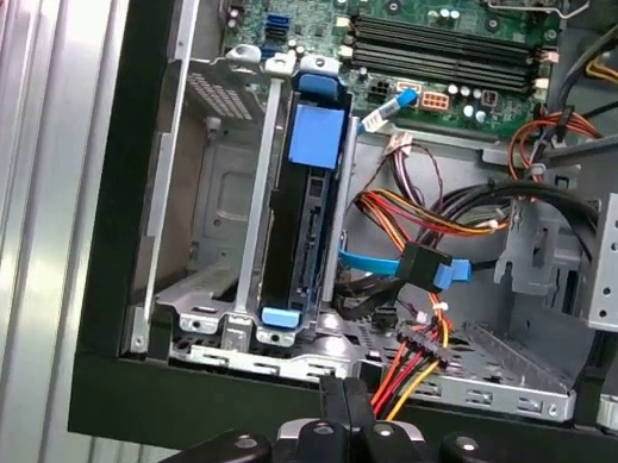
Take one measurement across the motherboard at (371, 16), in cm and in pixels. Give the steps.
True size ≈ 24.1 cm
Edge pixels: (231, 0), (557, 39)
Size in pixels = √((557 - 231)² + (39 - 0)²) = 328 px
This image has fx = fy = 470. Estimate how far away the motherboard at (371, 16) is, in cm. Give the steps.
Distance = focal length × true size / size in pixels = 470 × 24.1 / 328 = 34.5 cm
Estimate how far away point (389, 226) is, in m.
0.295
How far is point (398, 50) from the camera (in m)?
0.341
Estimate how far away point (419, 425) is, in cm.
19.5
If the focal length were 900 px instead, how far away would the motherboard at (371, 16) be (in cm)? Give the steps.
Distance = focal length × true size / size in pixels = 900 × 24.1 / 328 = 66.1 cm
